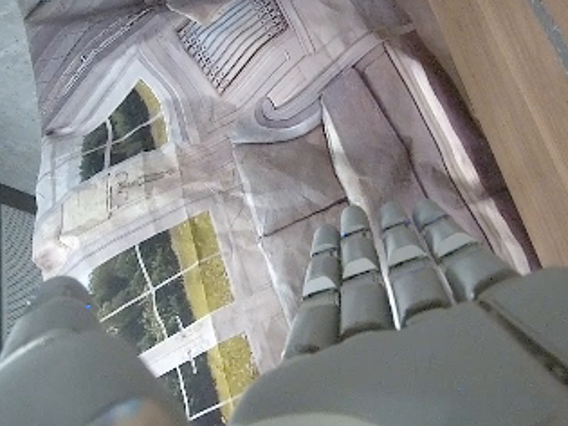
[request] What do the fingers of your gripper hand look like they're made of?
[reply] They look like they're made of hard grey plastic.
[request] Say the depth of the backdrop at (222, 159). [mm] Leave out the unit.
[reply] 725
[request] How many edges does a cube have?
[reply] A cube has twelve edges.
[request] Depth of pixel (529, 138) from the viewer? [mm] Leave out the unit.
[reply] 422
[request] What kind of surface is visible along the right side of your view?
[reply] It's a brown surface that looks like wood.
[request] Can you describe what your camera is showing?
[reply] A grey robotic hand with jointed fingers is in front of a creased sheet printed with a pale building interior, including windows that look out on greenery.
